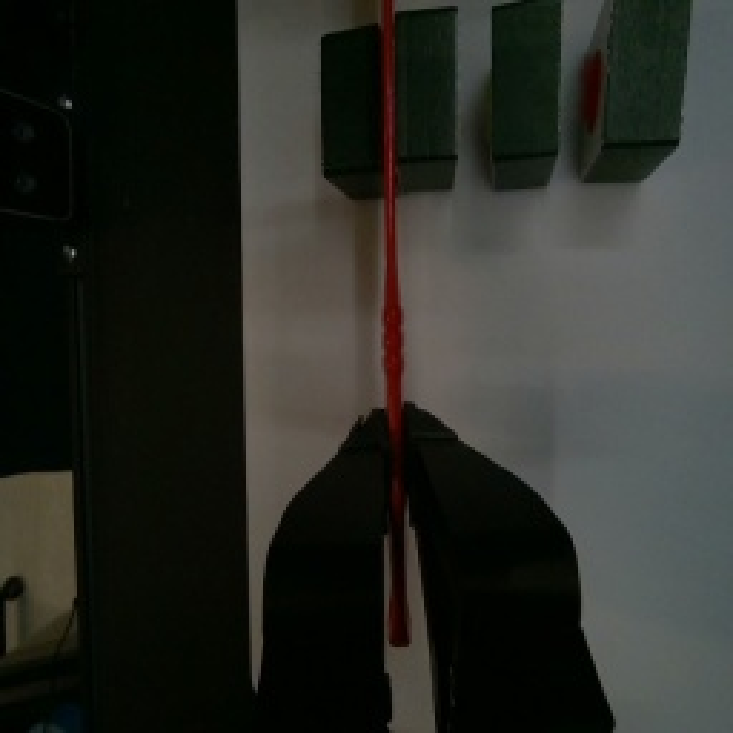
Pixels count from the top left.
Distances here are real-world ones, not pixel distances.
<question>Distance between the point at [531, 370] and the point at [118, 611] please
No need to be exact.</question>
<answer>roughly 23 centimetres</answer>
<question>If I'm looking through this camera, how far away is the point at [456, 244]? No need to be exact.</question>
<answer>roughly 18 centimetres</answer>
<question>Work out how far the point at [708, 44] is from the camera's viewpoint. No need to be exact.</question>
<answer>roughly 15 centimetres</answer>
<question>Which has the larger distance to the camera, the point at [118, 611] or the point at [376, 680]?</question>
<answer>the point at [118, 611]</answer>
